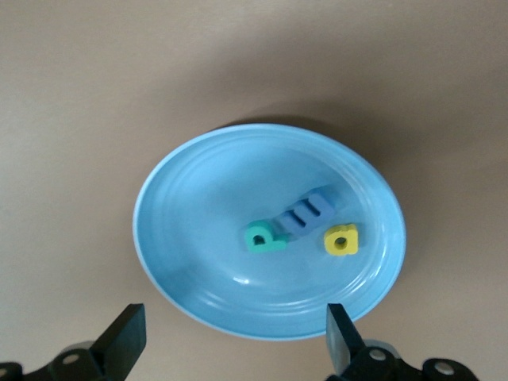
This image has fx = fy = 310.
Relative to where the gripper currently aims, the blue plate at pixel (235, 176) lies 0.005 m to the left and 0.070 m up.
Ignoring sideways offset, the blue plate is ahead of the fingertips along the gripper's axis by 0.060 m.
